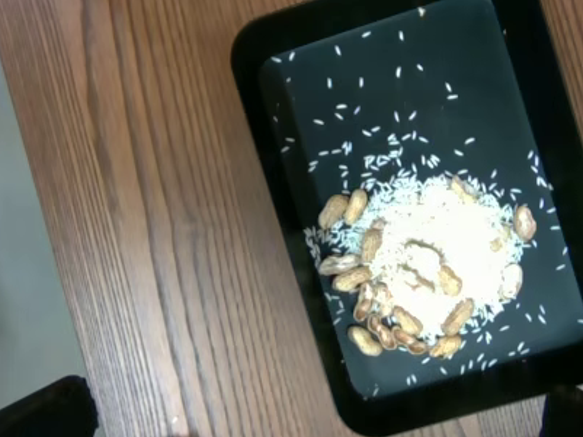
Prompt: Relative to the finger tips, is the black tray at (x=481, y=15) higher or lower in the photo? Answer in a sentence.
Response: The black tray at (x=481, y=15) is higher in the photo.

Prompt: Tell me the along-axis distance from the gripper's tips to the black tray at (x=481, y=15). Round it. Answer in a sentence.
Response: The remaining forward travel before the fingers are even with the black tray at (x=481, y=15) is 11 inches.

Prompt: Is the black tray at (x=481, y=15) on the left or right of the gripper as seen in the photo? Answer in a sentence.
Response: The black tray at (x=481, y=15) lies to the gripper's right.

